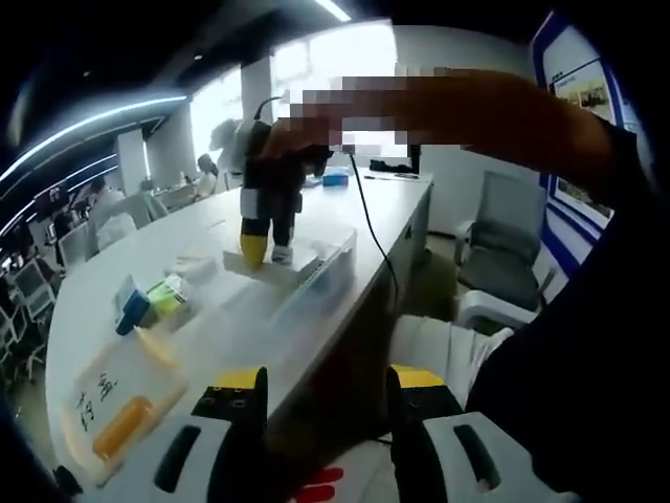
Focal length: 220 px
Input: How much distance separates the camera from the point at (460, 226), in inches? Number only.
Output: 39.6
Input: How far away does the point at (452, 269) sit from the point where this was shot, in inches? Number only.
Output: 61.7
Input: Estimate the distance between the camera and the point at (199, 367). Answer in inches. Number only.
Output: 8.1
